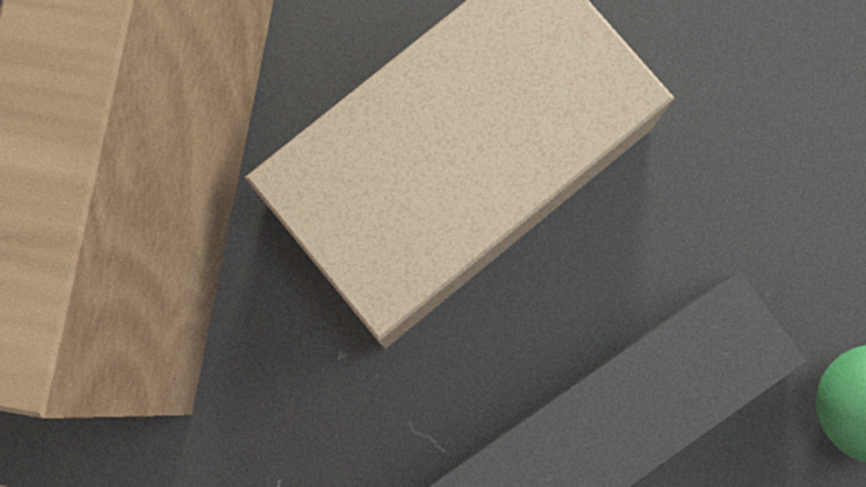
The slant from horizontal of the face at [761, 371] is 0°.
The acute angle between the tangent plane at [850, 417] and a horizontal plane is 49°.
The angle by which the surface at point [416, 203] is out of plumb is 90°.
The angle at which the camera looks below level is 82°.
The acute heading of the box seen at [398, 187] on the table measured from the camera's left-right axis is 40°.
